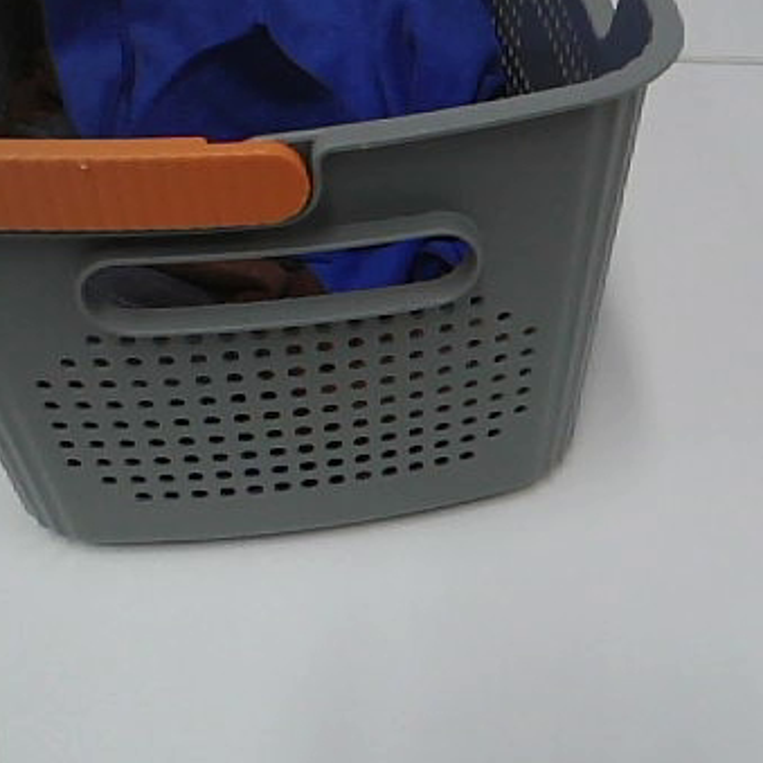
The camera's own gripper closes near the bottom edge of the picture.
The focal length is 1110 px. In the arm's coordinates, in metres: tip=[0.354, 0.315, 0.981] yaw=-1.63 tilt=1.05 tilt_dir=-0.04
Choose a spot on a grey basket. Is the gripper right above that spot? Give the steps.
Grey basket: pixel (309, 424)
Spot straight below the gripper: below the image
Error right in the image ≈ -0.046 m
Error up in the image ≈ 0.207 m
Image right, in the arm's axes = (cos(yaw), sin(yaw)) = (cos(-1.63), sin(-1.63)) = (-0.059, -0.998)
Image up, in the arm's axes = (-sin(yaw), cos(yaw)) = (0.998, -0.059)
Move = error right × image right + error up × image up = -0.046 × (-0.059, -0.998) + 0.207 × (0.998, -0.059) = (0.209, 0.034) m
Target = tip + move = (0.354, 0.315) + (0.209, 0.034) = (0.563, 0.349) m
Distance to move = √(0.209² + 0.034²) = 0.212 m
Lined up (within 0.02 m)? 0.212 ≥ 0.02, so no
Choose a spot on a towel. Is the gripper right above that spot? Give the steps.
Towel: pixel (284, 52)
Spot straight below the gripper: below the image
Error right in the image ≈ -0.064 m
Error up in the image ≈ 0.378 m
Image right, in the arm's axes = (cos(yaw), sin(yaw)) = (cos(-1.63), sin(-1.63)) = (-0.059, -0.998)
Image up, in the arm's axes = (-sin(yaw), cos(yaw)) = (0.998, -0.059)
Move = error right × image right + error up × image up = -0.064 × (-0.059, -0.998) + 0.378 × (0.998, -0.059) = (0.381, 0.042) m
Target = tip + move = (0.354, 0.315) + (0.381, 0.042) = (0.735, 0.357) m
Distance to move = √(0.381² + 0.042²) = 0.383 m
Lined up (within 0.02 m)? 0.383 ≥ 0.02, so no
